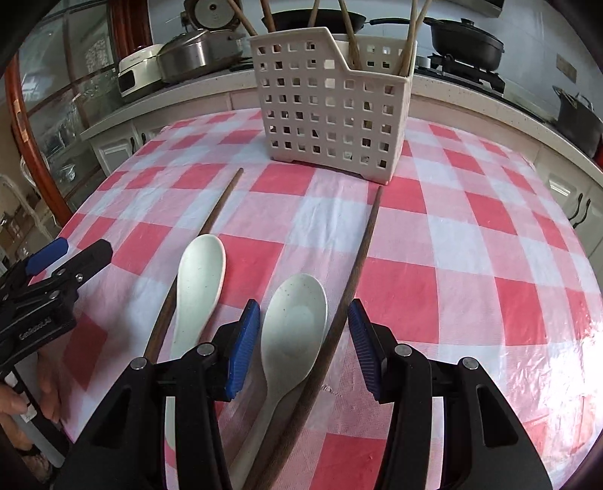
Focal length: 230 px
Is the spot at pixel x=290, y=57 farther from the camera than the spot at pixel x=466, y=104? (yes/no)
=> no
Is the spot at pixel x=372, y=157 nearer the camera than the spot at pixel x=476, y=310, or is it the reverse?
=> the spot at pixel x=476, y=310
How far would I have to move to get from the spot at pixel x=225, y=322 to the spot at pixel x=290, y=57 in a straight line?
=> 8.6 in
